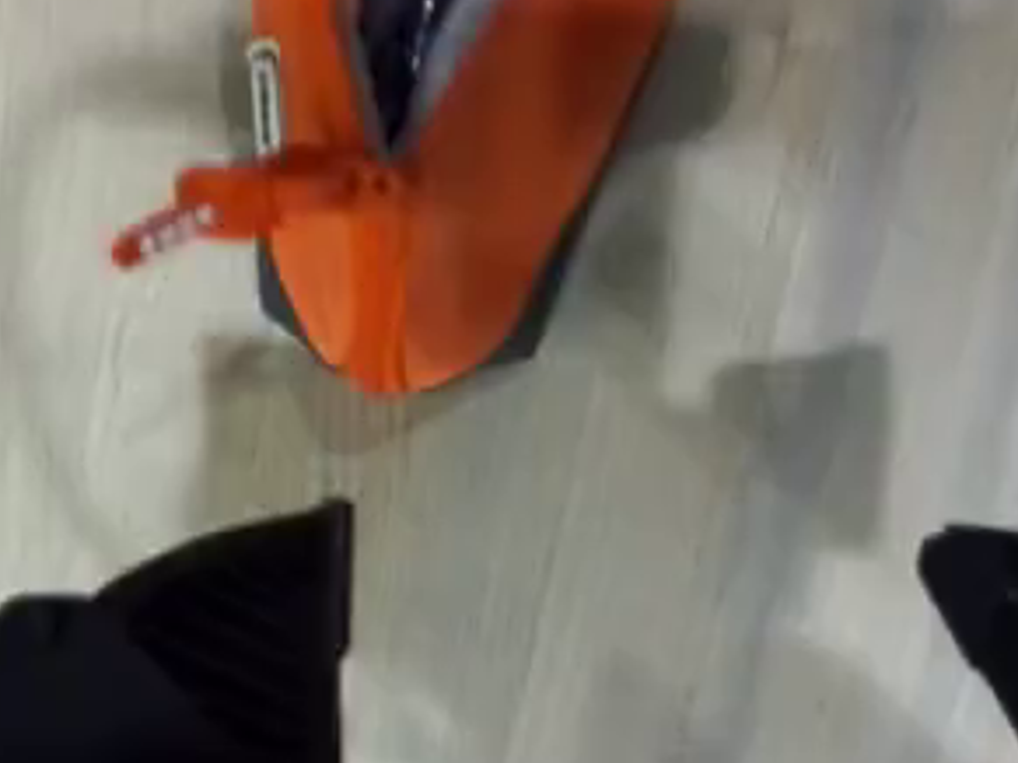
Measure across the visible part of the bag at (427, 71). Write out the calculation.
True span ≈ 9.4 cm
Opposite edges: (255, 13), (622, 138)
Span in the image = √((622 − 255)² + (138 − 13)²) = 388 px
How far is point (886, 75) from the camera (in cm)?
33.9
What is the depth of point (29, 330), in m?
0.359
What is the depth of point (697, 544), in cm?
36.2
